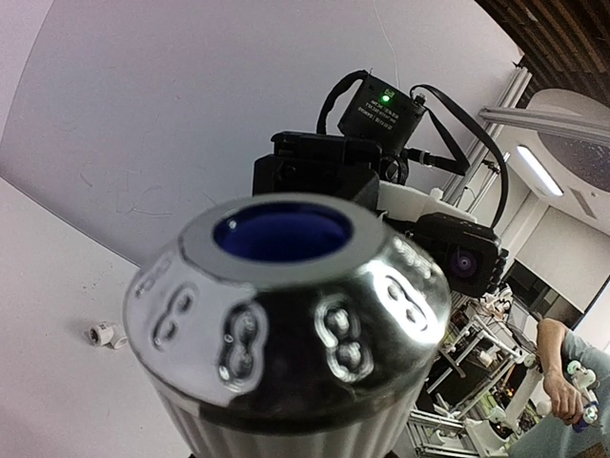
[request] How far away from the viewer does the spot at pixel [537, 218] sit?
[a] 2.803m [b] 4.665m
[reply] [b] 4.665m
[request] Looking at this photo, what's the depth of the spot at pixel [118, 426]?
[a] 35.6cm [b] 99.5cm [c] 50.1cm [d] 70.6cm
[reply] [a] 35.6cm
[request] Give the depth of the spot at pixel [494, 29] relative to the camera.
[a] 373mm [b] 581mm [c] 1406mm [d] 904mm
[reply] [b] 581mm
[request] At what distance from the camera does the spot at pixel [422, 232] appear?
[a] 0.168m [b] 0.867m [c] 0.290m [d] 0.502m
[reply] [a] 0.168m
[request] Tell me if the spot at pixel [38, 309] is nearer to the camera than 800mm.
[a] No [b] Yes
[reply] [b] Yes
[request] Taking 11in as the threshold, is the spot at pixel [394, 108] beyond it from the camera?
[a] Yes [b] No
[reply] [b] No
